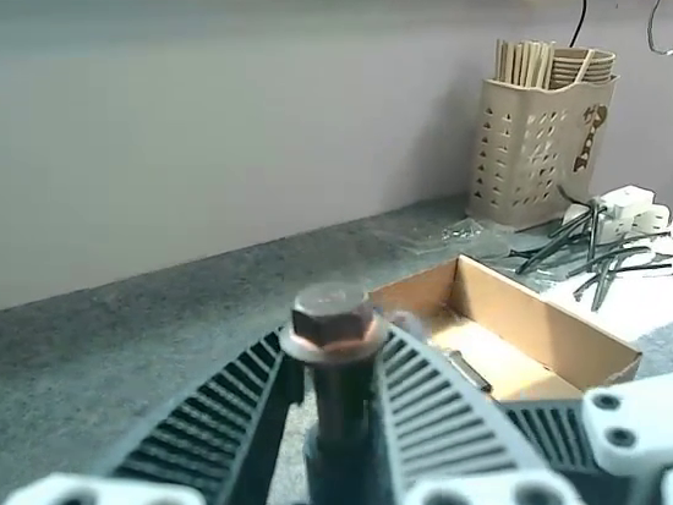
Depth comparison of point (169, 70) and point (388, 357): the farther is point (169, 70).
In the real scene, point (127, 204) and point (237, 333) are separated by 15.5 cm, point to point.
Seen from the camera, point (463, 98) lies at a depth of 65.6 cm.
